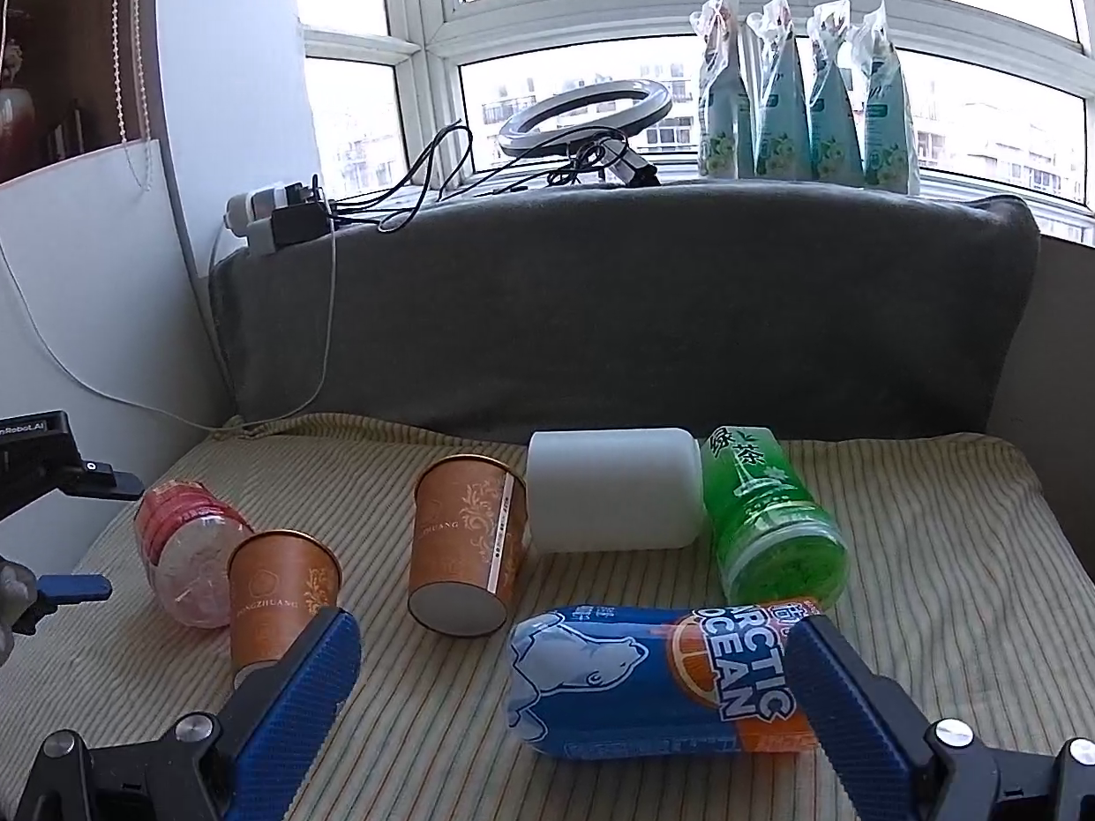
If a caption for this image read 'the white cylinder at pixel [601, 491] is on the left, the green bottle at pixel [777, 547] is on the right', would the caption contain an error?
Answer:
No
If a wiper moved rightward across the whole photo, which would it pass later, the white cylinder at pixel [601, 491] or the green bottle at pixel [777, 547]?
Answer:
The green bottle
